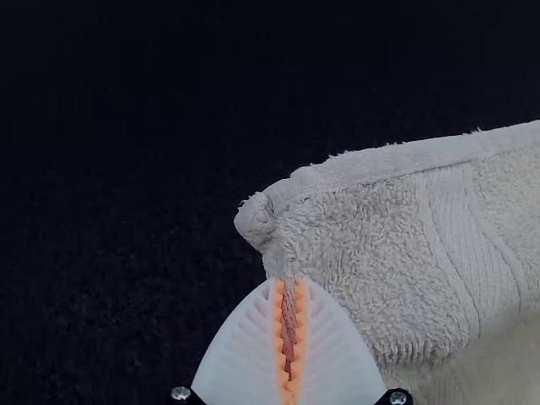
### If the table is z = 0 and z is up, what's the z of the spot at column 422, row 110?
Around 0 millimetres.

